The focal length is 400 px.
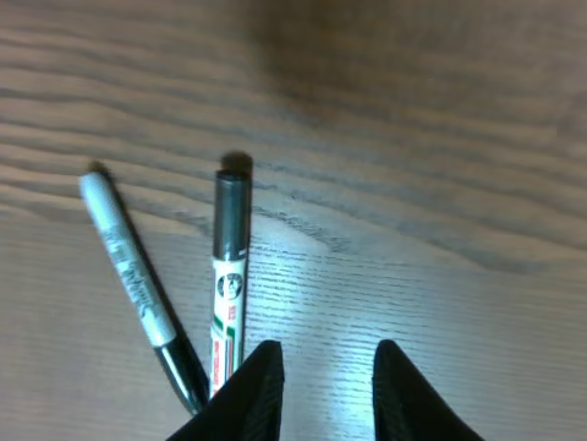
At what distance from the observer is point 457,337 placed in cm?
19.9

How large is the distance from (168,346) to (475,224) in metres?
0.16

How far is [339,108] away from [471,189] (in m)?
0.07

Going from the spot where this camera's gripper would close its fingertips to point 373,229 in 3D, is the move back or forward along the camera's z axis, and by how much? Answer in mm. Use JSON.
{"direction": "forward", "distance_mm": 89}

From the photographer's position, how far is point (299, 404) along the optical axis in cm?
21.8

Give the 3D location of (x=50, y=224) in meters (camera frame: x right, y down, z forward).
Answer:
(-0.114, 0.002, 0.196)

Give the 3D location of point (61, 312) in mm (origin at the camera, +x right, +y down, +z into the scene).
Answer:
(-118, 47, 211)

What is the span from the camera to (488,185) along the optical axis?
6.83 inches

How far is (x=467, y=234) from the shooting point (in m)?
0.18

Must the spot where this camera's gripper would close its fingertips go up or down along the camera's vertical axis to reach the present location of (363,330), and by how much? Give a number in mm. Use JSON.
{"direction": "down", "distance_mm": 22}

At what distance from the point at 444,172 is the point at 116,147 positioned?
0.15 meters

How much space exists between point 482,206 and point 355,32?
9.5 cm

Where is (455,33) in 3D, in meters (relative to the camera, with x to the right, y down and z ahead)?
(0.066, -0.076, 0.156)

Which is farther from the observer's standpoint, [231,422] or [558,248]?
[558,248]

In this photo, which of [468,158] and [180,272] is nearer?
[468,158]

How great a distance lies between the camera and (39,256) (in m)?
0.20

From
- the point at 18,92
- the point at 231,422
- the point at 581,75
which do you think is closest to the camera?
the point at 231,422

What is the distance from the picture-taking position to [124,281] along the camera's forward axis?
190 mm

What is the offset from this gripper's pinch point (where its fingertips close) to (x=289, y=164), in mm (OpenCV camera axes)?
(-8, -59, 83)

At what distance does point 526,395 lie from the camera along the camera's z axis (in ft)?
0.68

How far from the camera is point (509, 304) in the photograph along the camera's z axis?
19.1 cm

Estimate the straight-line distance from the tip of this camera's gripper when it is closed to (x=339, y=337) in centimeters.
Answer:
11.3

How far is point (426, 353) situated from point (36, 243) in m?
0.20

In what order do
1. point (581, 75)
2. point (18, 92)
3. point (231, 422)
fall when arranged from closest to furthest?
point (231, 422) → point (581, 75) → point (18, 92)

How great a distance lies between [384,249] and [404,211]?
0.067 feet

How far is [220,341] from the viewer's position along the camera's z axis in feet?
0.63
